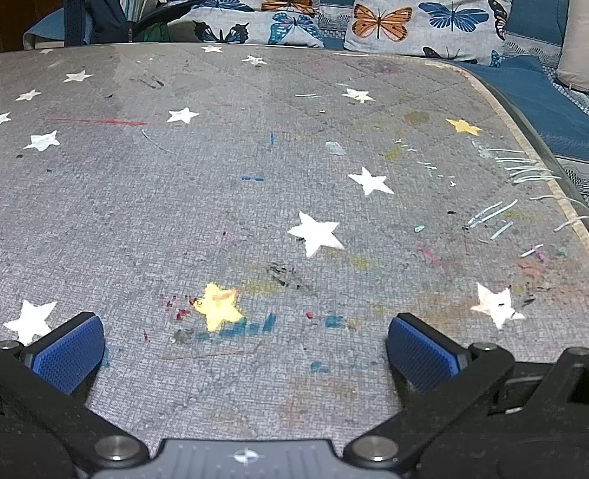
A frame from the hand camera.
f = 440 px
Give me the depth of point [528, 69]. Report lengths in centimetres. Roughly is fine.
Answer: 145
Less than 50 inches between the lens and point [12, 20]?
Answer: No
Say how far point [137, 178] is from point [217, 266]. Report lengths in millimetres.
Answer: 82
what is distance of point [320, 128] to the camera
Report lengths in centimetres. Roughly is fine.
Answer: 28
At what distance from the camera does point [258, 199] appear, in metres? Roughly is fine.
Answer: 0.22
